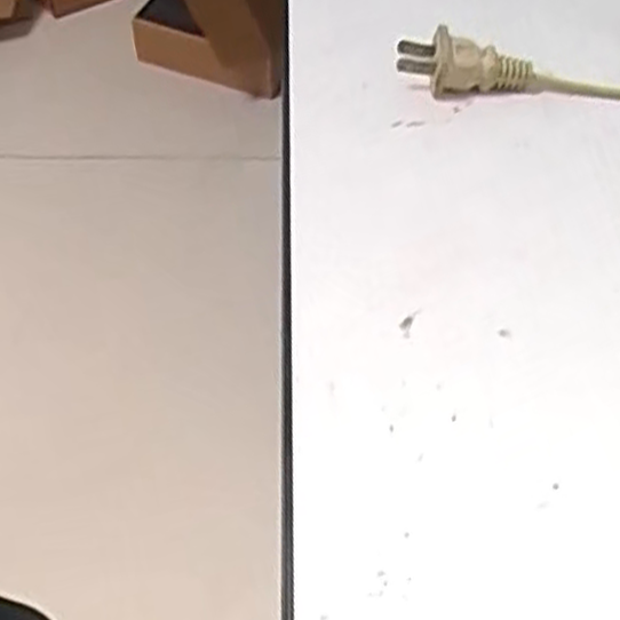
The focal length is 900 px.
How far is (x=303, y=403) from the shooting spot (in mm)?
280

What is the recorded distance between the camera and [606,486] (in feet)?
0.87

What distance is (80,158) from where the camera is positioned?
131.8 centimetres

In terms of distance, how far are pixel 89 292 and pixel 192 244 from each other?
0.20 meters

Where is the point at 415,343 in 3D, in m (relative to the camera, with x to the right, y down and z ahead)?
(0.035, 0.011, 0.295)

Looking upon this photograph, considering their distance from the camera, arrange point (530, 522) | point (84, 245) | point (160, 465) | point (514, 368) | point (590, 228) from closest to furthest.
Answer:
1. point (530, 522)
2. point (514, 368)
3. point (590, 228)
4. point (84, 245)
5. point (160, 465)

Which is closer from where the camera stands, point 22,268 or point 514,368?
point 514,368

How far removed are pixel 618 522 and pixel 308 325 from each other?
0.11 m

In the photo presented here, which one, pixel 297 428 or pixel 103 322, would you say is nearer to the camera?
pixel 297 428

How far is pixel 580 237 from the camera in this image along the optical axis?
1.047 ft

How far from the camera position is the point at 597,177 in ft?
1.11

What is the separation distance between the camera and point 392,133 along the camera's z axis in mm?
354

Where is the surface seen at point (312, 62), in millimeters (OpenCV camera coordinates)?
(1, -105, 375)

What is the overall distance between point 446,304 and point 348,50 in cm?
13.3

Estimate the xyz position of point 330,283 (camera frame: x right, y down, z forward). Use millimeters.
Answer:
(7, -9, 307)

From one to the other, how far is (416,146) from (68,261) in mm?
1195

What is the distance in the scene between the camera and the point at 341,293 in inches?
12.00

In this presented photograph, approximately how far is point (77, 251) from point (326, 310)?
1.21 m

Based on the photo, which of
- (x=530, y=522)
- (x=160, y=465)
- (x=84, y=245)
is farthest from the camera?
(x=160, y=465)

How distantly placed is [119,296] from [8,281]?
0.581ft

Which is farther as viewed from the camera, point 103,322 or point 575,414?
point 103,322

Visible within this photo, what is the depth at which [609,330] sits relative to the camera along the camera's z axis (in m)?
0.30

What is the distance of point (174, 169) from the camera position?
4.440 ft
